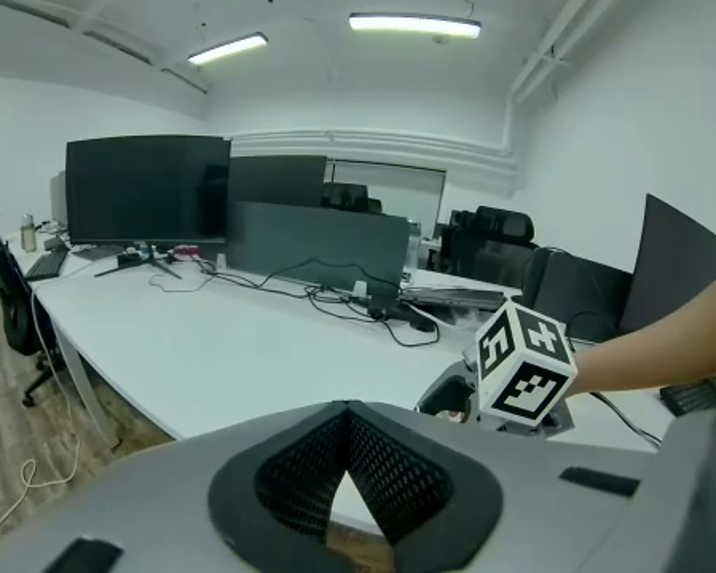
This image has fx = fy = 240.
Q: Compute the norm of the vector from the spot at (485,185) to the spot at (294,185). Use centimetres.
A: about 319.5 cm
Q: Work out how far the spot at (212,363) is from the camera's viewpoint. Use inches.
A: about 14.4 in
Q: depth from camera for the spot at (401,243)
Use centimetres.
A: about 68.6 cm
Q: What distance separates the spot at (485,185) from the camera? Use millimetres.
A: about 3106 mm
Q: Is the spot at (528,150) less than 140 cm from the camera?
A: no
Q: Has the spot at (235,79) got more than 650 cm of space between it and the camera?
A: no
